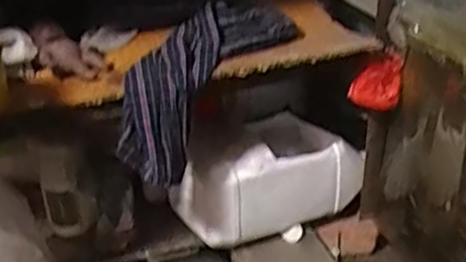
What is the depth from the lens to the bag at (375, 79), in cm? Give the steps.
Edge pixels: (387, 55), (387, 111)
Real span across the view ~ 7.1 cm
Span in the image = 111 - 55 = 56 px
Focal length ~ 630 px
Distance = focal length * real span / span in the image = 630 * 7.1 / 56 = 79.9 cm
